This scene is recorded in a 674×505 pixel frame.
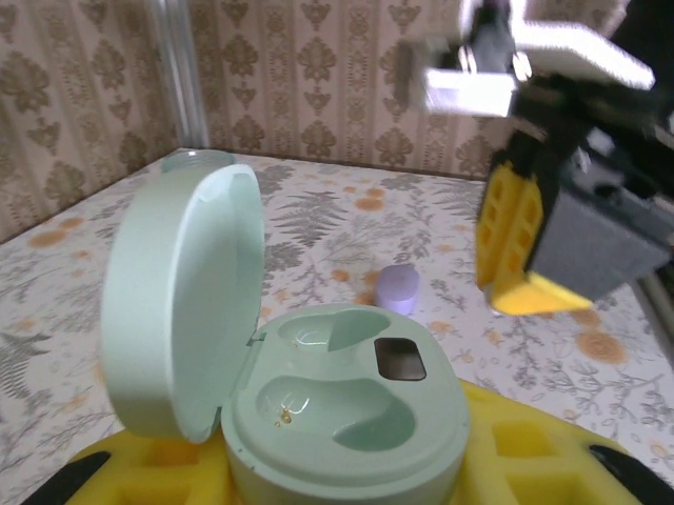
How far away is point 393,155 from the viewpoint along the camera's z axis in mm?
736

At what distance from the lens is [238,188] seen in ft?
0.27

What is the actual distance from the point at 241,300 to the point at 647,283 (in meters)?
0.48

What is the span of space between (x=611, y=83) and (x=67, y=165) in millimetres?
649

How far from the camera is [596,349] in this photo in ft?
1.16

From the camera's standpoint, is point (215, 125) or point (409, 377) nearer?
point (409, 377)

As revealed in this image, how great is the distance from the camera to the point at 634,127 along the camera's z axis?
5.22 inches

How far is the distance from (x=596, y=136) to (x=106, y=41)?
27.33 inches

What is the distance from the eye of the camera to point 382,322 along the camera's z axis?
92 mm

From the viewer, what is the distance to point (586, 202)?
148 millimetres

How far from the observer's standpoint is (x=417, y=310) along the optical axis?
1.293 ft

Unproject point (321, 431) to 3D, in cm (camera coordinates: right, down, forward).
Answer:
(-0.3, 2.9, 6.7)

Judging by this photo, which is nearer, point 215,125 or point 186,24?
point 186,24

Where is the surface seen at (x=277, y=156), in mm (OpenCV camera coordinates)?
(-123, -190, 803)

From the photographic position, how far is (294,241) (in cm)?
49.8

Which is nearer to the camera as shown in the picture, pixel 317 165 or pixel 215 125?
pixel 317 165

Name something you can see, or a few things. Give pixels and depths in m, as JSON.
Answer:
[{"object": "mint charging case", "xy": [348, 422], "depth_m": 0.067}, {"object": "lilac case", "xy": [399, 289], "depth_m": 0.379}]
